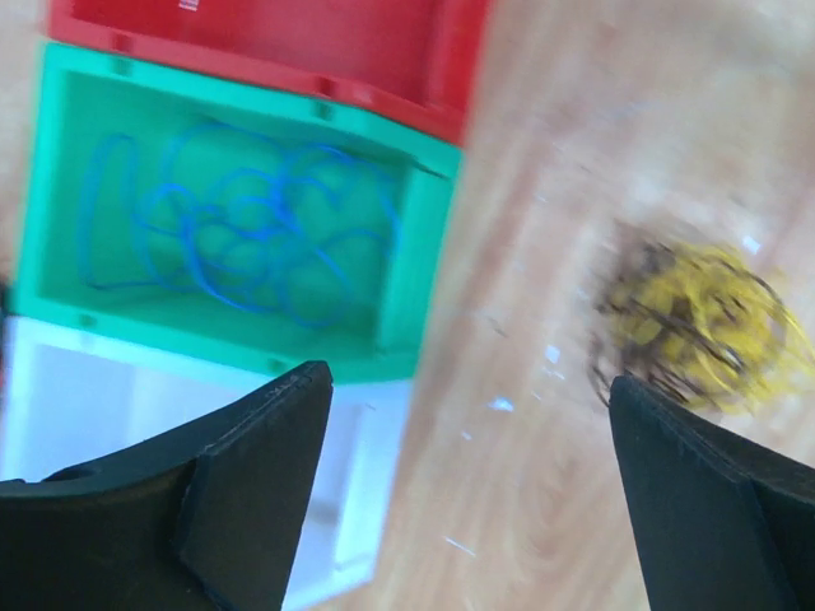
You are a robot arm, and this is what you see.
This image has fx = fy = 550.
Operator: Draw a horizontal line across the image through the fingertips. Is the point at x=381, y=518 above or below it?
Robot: Below
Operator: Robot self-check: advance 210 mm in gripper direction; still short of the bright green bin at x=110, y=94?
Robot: No
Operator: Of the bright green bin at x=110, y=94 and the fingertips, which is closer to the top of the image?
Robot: The bright green bin at x=110, y=94
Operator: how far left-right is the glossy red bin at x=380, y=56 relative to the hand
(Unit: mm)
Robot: left: 52
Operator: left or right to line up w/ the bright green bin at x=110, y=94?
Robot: left
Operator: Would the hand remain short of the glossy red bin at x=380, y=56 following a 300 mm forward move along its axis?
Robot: No
